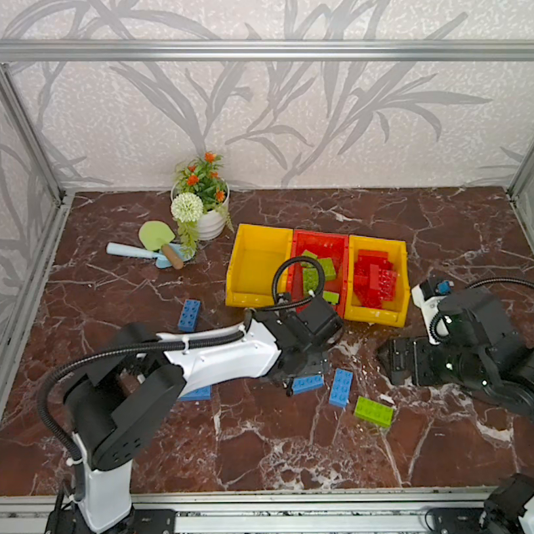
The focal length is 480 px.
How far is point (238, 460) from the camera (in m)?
0.828
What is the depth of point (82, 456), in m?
0.530
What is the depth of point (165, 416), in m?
0.489
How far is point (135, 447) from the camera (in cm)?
48.9
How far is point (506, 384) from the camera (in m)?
0.525
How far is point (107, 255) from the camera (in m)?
1.100
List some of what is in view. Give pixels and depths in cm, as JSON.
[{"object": "blue brick upright", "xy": [338, 396], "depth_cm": 88.1}, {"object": "green toy shovel", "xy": [155, 236], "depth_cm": 113.5}, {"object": "green brick", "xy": [368, 409], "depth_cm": 86.6}, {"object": "potted plant orange flowers", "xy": [200, 201], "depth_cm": 101.0}]
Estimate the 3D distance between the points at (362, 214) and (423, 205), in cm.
15.8
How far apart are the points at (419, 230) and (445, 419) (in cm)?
44.7
